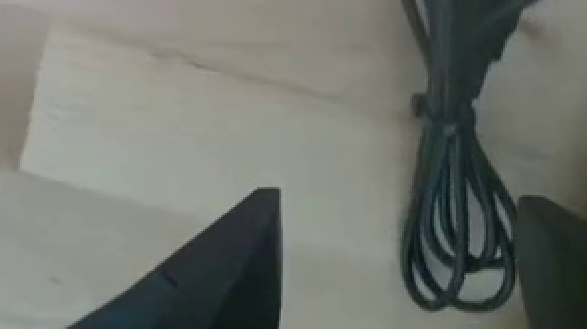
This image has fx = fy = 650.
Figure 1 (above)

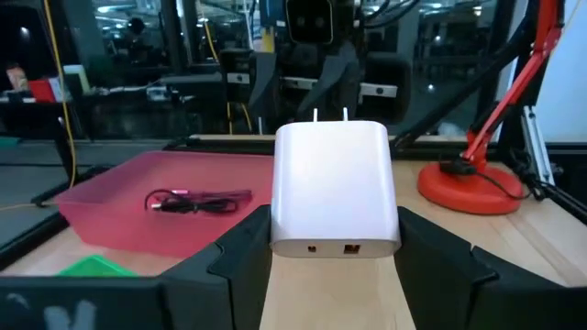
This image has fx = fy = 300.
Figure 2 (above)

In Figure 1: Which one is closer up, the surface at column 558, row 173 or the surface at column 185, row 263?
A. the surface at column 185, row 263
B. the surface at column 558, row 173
A.

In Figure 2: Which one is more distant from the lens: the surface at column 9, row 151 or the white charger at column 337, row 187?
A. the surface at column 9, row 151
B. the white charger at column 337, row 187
A.

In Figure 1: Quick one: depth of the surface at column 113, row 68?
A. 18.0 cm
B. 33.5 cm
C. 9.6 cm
A.

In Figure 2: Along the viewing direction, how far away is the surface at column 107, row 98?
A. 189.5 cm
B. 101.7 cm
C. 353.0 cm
A.

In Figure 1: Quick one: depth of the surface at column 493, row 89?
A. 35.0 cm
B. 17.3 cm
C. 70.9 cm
B.

